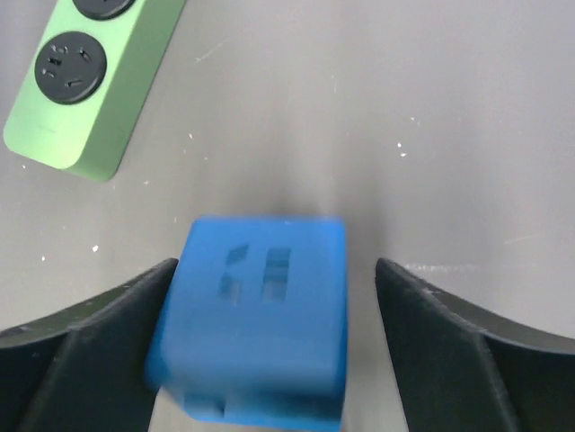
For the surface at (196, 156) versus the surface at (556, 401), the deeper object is the surface at (196, 156).
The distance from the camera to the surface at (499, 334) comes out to 7.4 cm.
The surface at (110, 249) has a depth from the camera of 18.9 cm.
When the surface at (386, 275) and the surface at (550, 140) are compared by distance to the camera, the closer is the surface at (386, 275).
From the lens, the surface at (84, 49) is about 16.9 cm away.
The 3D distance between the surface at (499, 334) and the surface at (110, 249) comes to 18.2 cm.
